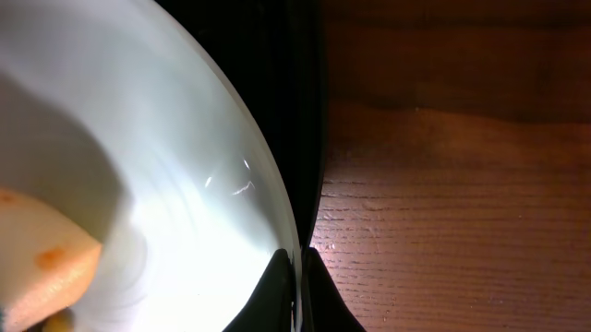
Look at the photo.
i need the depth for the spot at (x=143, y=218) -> About 11.8 centimeters
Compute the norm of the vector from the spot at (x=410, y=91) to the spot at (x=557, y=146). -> About 5.6 centimeters
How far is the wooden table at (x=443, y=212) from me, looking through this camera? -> About 11.7 centimeters
